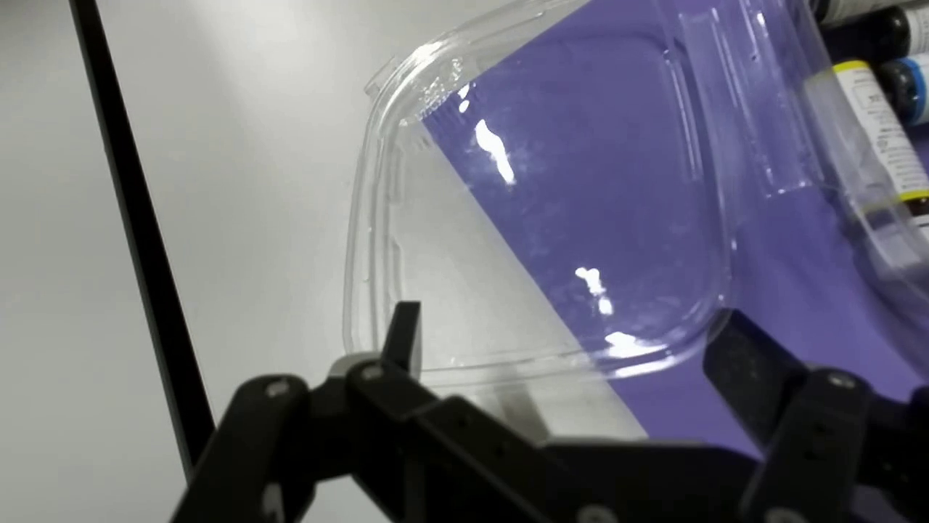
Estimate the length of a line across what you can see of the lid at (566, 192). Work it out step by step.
Physical size ≈ 17.8 cm
Endpoints: (355, 192), (776, 192)
Size in pixels = 776 − 355 = 421 px
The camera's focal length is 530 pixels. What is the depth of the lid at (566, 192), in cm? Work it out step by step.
Depth = focal length × physical size / size in pixels = 530 × 17.8 / 421 = 22.4 cm
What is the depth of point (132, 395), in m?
0.249
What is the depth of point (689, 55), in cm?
23.2
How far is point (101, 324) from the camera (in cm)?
26.9
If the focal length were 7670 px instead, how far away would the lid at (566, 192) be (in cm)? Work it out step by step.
Depth = focal length × physical size / size in pixels = 7670 × 17.8 / 421 = 324.3 cm
